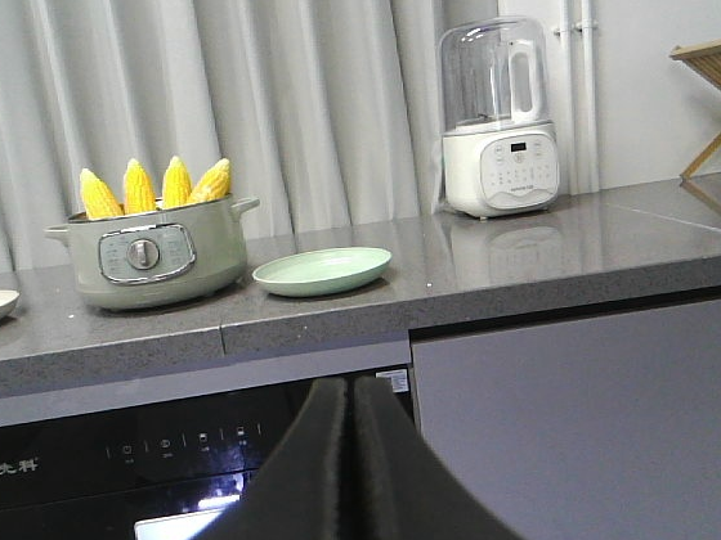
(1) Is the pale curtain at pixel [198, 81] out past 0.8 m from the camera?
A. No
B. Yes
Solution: B. Yes
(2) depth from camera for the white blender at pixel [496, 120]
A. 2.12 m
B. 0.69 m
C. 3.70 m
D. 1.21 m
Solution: D. 1.21 m
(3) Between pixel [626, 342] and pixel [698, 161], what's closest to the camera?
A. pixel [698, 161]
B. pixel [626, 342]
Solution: B. pixel [626, 342]
